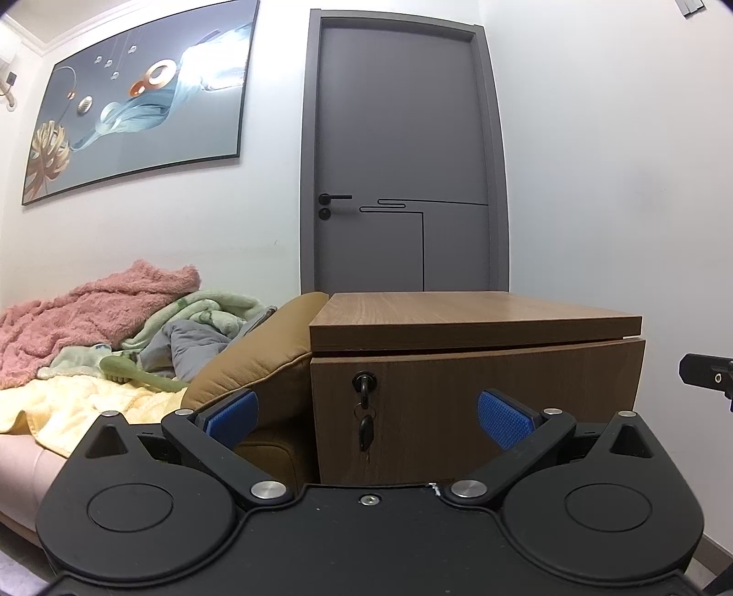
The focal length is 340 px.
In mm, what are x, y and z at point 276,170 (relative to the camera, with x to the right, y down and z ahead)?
(-408, -581, 1338)

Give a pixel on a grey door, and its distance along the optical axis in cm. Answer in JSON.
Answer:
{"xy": [399, 160], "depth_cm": 144.9}

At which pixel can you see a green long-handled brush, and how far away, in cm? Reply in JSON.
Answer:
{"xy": [138, 374], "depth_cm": 59.1}

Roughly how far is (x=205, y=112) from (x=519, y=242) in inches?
60.28

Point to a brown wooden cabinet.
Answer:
(477, 413)

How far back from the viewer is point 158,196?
1.27 meters

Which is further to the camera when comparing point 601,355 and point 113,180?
point 113,180

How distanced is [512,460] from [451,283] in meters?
1.52

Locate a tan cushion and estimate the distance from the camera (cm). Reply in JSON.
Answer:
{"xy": [257, 367], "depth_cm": 30.6}

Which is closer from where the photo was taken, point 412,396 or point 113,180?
point 412,396

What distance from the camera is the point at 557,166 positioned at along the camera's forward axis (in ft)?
3.38

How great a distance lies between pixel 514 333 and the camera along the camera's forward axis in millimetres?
321

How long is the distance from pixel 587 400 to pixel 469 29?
1902mm

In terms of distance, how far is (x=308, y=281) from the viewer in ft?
4.58

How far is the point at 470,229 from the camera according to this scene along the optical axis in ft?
5.01

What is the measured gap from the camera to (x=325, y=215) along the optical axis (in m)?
1.44

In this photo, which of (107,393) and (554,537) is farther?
(107,393)

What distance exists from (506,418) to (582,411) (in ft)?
0.99

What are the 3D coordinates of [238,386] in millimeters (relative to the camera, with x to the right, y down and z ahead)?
(-125, 75, 298)

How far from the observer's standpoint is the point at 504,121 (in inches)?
53.63

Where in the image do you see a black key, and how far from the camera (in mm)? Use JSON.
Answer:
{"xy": [365, 383], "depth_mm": 301}

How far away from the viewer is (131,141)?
1.19 metres
